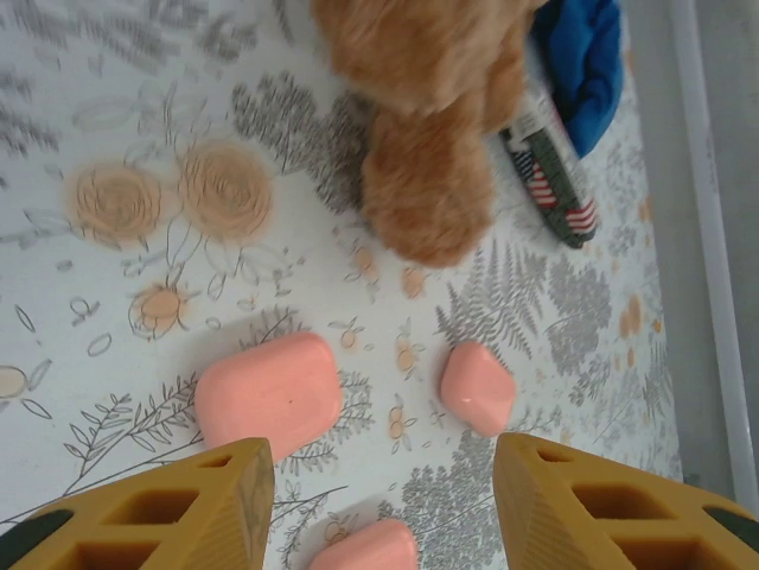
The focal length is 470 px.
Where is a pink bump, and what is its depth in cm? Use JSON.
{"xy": [275, 391], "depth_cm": 17.4}
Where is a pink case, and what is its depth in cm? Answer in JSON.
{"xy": [386, 545], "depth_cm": 20.9}
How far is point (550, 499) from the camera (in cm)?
6.4
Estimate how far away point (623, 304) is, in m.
0.514
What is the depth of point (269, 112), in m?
0.207
